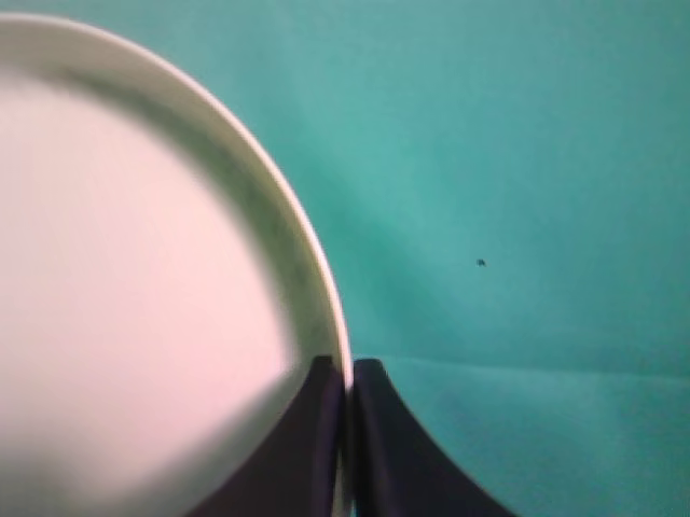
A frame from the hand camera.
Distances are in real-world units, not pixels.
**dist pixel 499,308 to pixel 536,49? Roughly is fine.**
~120 millimeters

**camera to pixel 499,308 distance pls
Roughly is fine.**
I'd say 244 millimeters.

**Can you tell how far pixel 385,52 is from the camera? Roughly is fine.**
Close to 228 millimeters.

